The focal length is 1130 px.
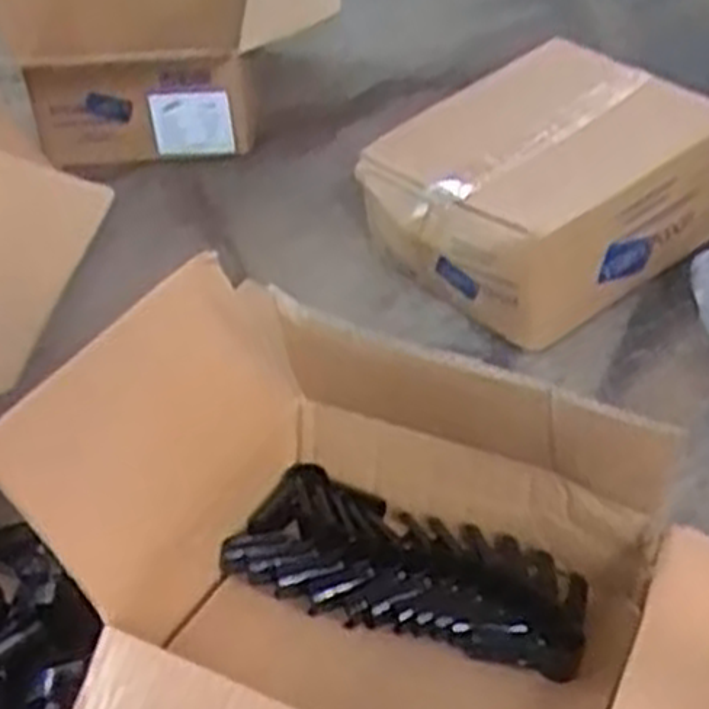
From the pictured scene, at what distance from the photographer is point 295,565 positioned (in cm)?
84.9

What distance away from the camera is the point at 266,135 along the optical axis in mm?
1677

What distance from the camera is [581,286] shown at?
1209 mm

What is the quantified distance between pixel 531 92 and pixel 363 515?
0.642 meters

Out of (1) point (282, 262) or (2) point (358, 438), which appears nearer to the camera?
(2) point (358, 438)

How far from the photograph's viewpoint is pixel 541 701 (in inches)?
30.51

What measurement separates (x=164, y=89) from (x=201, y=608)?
874 millimetres

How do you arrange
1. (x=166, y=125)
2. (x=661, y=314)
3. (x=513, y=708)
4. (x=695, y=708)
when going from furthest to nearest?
(x=166, y=125), (x=661, y=314), (x=513, y=708), (x=695, y=708)

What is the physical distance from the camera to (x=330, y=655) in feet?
2.661

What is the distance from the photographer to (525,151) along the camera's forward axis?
1319 mm

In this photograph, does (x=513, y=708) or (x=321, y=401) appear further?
(x=321, y=401)

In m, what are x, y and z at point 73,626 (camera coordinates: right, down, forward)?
(-0.219, 0.211, 0.864)

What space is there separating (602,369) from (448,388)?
0.420 m

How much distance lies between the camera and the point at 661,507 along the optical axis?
790mm

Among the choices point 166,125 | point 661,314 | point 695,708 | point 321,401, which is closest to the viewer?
point 695,708

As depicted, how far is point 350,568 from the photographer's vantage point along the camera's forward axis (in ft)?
2.749

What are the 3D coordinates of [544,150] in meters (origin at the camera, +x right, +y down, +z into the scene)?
(0.214, -0.225, 1.320)

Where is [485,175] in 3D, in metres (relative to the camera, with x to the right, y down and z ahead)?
(0.148, -0.197, 1.313)

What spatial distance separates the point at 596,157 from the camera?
132.3 cm

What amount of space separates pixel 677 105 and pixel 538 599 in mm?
736

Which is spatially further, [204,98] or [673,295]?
[204,98]

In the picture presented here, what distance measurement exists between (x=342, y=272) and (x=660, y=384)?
0.453 m

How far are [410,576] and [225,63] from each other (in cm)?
91.0
